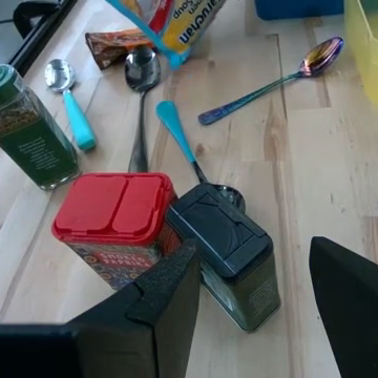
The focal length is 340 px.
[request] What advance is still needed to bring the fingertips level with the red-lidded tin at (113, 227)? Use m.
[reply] 0.07
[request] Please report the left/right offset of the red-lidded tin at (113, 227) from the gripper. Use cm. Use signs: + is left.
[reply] 7
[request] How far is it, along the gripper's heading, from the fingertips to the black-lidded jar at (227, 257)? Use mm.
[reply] 41
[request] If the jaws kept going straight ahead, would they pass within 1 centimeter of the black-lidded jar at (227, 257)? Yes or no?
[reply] No
